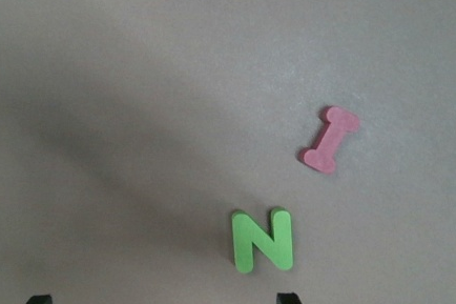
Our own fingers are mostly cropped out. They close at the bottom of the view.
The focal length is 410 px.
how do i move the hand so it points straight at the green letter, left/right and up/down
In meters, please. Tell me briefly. 0.040m right and 0.015m up, roughly.
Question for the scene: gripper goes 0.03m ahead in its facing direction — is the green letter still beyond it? yes
